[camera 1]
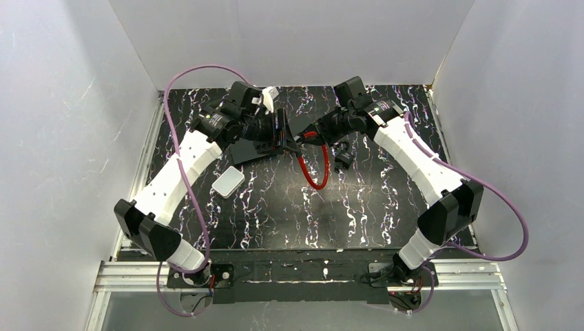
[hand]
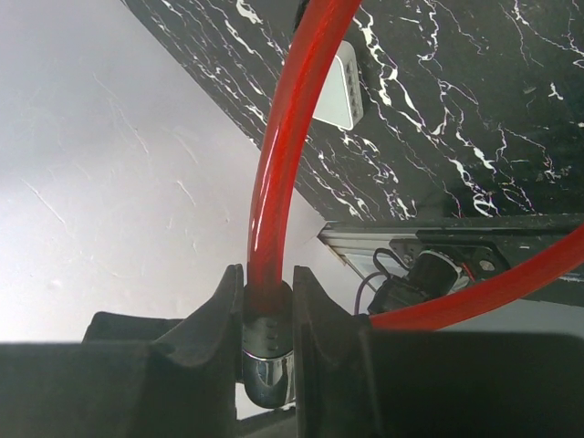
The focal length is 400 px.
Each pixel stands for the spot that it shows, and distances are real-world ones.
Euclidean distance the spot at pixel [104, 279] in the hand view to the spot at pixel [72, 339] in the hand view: 11.2 centimeters
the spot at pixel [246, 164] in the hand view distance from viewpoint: 80.2 centimeters
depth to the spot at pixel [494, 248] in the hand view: 50.6 centimeters
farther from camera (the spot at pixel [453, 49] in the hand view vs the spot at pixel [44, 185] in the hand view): The spot at pixel [44, 185] in the hand view
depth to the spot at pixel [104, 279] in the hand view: 68.1 centimeters
